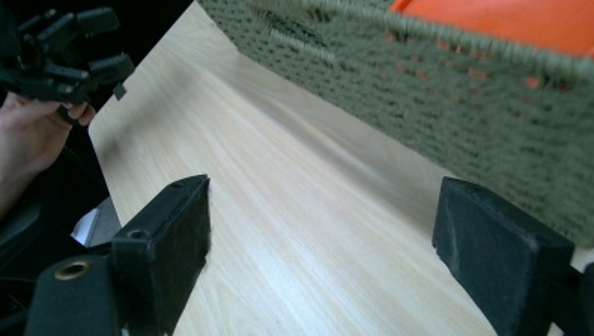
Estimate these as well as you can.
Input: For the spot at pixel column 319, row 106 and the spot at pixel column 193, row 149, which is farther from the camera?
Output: The spot at pixel column 193, row 149.
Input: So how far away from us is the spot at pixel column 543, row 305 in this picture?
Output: About 6.7 cm.
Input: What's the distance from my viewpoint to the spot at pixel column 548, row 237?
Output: About 6.5 cm.
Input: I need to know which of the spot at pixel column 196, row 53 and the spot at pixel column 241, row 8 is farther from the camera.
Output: The spot at pixel column 196, row 53.
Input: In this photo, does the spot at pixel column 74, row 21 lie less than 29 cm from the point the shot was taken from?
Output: No.
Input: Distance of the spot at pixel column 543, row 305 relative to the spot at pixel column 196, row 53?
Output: About 48.7 cm.
